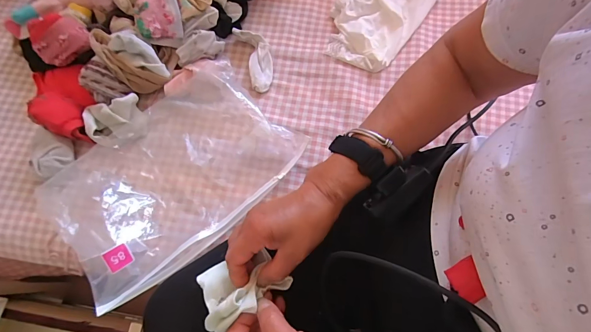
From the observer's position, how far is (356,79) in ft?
1.850

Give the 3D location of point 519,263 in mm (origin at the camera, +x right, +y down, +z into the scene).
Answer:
(128, 55, 180)

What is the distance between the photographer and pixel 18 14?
0.513 meters

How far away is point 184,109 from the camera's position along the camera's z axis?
1.742 ft

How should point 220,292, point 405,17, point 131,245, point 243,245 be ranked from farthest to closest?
point 405,17 > point 131,245 > point 220,292 > point 243,245

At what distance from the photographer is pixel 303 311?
0.371 meters

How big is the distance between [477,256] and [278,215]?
0.163 meters

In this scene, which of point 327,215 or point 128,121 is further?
point 128,121

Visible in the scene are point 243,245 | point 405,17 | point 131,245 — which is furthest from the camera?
point 405,17

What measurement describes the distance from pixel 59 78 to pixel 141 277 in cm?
36.5

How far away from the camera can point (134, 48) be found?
0.484 meters

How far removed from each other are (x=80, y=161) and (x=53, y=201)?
77mm

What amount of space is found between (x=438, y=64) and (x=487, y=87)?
0.169ft

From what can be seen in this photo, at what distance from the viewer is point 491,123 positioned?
42.3 centimetres

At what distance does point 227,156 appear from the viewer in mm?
523

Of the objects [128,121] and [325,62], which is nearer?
[128,121]

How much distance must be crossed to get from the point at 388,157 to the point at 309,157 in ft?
0.737

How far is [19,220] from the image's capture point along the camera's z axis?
1.593ft

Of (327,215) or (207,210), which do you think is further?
(207,210)

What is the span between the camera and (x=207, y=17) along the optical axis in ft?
1.709

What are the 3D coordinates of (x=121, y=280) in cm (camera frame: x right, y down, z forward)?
(-24.2, 15.9, 44.0)

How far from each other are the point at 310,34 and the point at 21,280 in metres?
0.745

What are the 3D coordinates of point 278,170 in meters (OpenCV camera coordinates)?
(-0.027, 0.007, 0.519)
